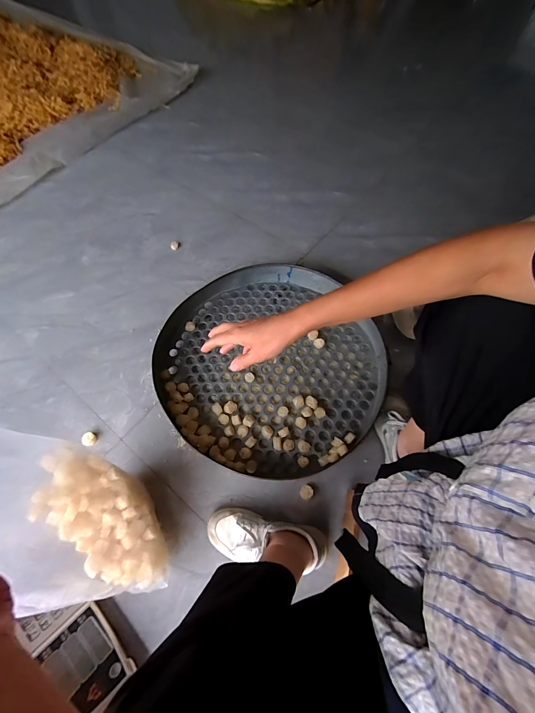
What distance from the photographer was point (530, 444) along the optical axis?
0.217 metres

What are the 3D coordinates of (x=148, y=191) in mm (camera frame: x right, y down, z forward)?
(-449, -623, 1140)

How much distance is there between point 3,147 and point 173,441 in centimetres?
140.1

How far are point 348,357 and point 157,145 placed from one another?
3.971 feet

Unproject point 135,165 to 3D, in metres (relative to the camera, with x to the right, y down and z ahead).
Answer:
(-0.518, -0.752, 1.187)

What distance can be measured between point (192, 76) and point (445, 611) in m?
2.086

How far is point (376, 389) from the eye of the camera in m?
0.784

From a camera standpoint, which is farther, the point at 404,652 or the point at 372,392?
the point at 372,392

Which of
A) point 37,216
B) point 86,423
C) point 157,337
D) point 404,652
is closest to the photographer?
point 404,652

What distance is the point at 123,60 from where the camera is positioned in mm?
1560

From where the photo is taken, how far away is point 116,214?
3.515ft

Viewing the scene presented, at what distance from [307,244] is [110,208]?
0.715 meters

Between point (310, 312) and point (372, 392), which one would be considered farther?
point (372, 392)

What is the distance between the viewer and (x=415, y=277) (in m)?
0.337

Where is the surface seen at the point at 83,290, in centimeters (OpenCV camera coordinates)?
(-57.3, -20.5, 93.7)

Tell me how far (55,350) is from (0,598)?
697 mm

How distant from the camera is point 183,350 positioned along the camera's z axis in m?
0.840

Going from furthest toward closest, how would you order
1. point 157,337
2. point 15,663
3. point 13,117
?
point 13,117 → point 157,337 → point 15,663

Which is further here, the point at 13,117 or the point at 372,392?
the point at 13,117

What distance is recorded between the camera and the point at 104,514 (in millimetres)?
545

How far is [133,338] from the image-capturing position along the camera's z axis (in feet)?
2.835

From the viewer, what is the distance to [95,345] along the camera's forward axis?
2.800 feet

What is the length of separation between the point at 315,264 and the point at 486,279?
72.9 cm
